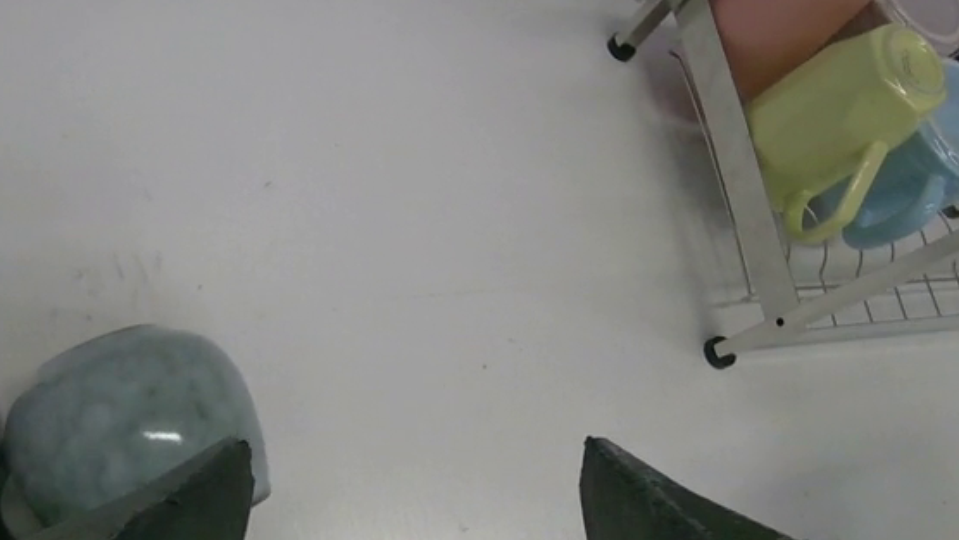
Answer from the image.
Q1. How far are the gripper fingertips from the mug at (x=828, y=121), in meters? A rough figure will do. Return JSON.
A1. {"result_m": 0.41}

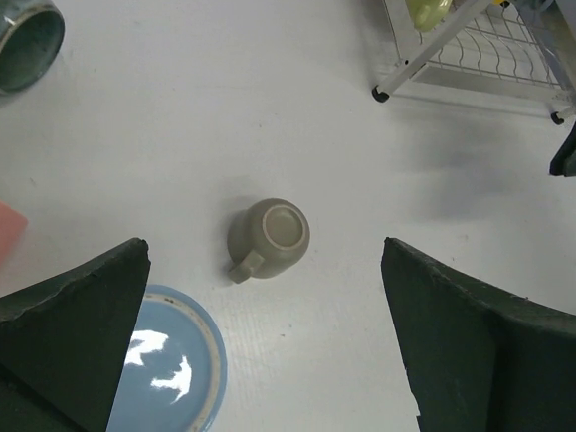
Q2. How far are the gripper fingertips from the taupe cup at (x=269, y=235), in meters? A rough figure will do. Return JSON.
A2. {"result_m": 0.17}

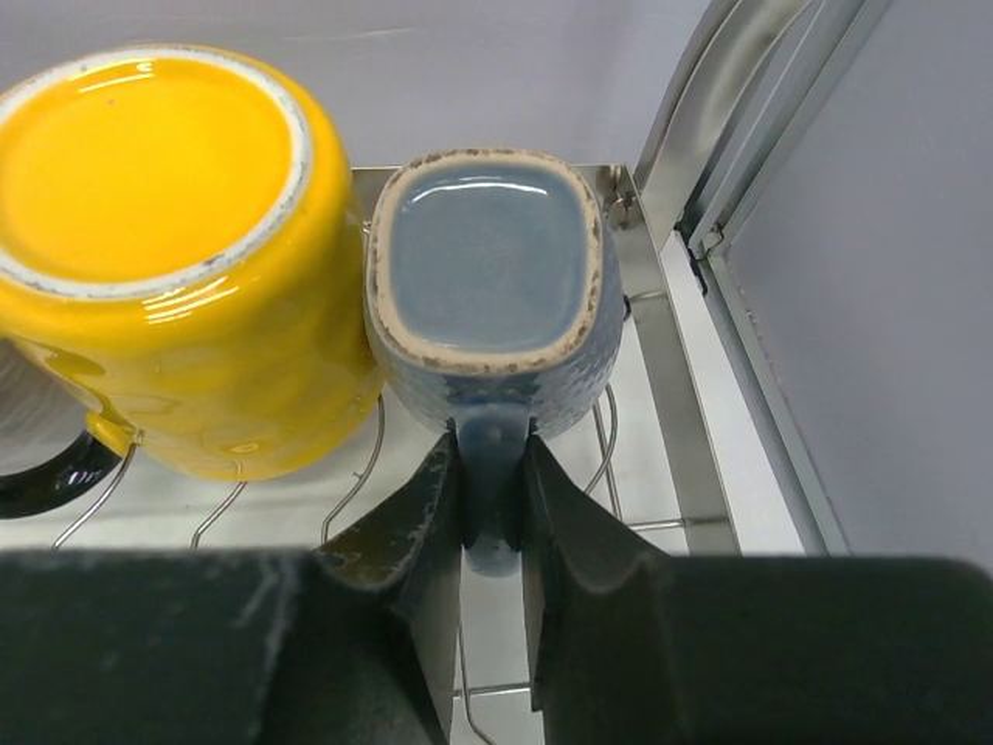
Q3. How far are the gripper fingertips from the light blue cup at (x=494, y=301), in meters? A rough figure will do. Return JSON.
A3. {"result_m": 0.06}

